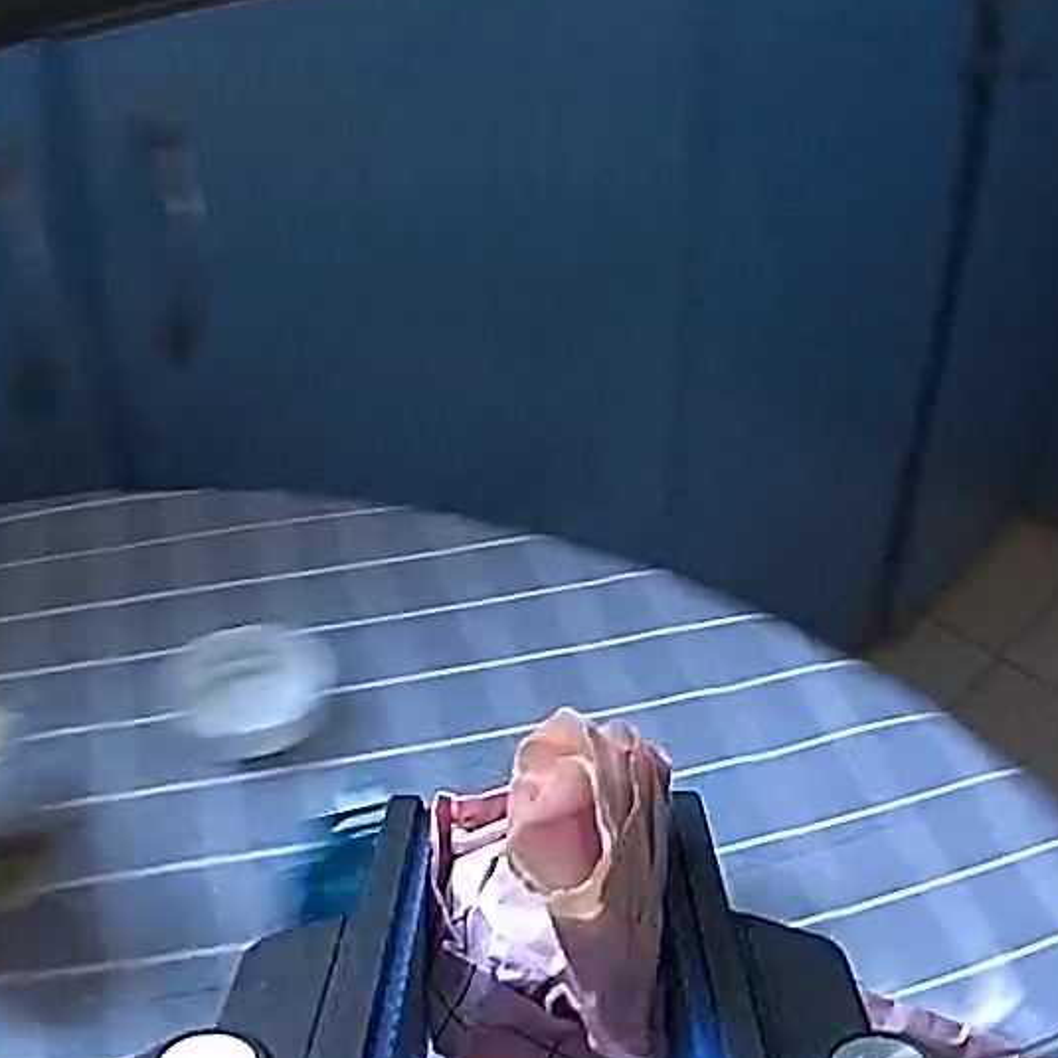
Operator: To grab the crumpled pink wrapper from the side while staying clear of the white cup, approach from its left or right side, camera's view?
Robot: Right
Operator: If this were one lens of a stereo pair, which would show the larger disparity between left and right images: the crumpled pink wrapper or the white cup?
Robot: The crumpled pink wrapper
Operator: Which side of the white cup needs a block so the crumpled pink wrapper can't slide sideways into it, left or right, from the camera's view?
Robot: Right
